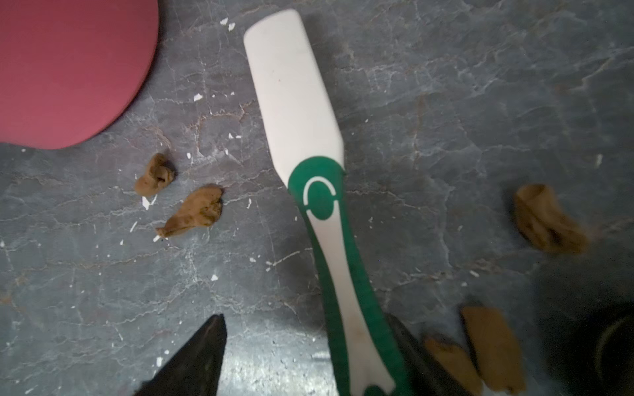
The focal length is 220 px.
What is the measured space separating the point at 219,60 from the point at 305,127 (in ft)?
0.305

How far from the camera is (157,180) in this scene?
14.3 centimetres

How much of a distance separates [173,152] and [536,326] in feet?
0.739

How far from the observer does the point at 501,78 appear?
0.122m

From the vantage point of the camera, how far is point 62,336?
152 millimetres

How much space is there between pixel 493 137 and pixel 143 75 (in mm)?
223

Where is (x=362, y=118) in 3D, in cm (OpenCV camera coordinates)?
(3.4, -4.5, 13.4)

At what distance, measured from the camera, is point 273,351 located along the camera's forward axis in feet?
0.417

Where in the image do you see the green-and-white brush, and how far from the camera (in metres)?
[301, 113], 0.114 metres

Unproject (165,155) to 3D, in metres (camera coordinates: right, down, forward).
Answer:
(-0.097, -0.028, 0.154)

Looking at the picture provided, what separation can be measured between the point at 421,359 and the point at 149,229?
0.165m

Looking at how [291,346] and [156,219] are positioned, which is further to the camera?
[156,219]

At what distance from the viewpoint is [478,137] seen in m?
0.121

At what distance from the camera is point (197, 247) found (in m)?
0.143

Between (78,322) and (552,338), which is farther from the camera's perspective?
(78,322)

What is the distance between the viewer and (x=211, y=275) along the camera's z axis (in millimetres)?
139

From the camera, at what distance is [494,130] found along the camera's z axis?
0.120 m
